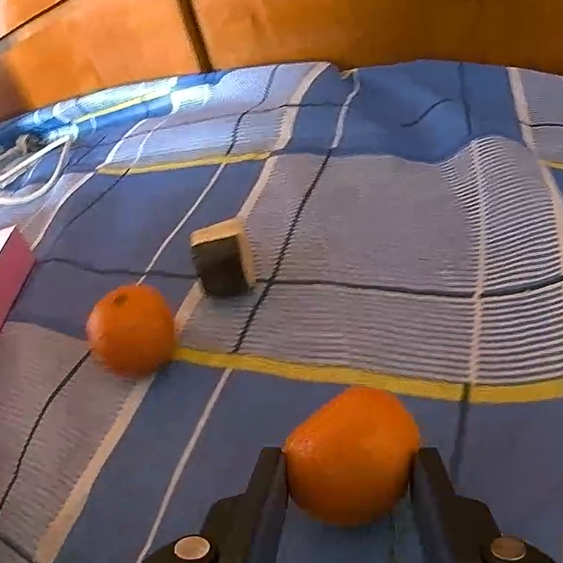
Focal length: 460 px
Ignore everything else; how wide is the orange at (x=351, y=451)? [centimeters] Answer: 4
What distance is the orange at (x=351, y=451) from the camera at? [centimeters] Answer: 11
